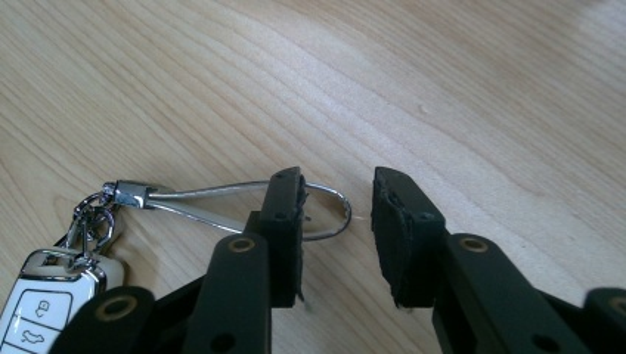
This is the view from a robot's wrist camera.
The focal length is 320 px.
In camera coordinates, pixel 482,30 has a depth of 122 millimeters.
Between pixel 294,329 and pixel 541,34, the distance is 143 millimeters.
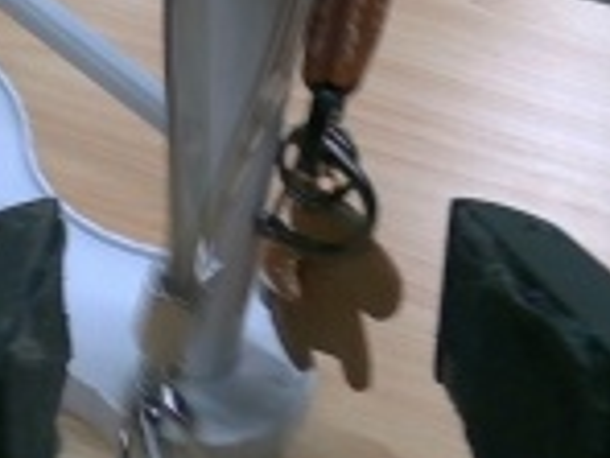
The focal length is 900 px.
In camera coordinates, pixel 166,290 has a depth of 173 millimeters.
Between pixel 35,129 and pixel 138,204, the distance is 46 millimeters.
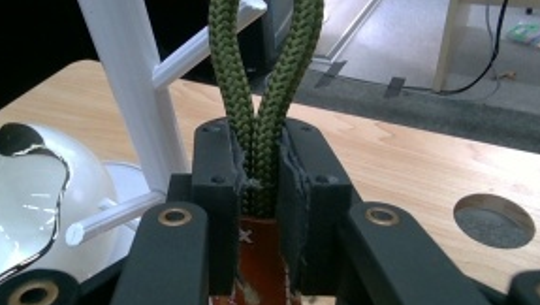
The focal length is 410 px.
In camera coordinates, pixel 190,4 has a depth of 1279 millimeters.
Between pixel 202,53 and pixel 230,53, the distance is 38 millimeters.
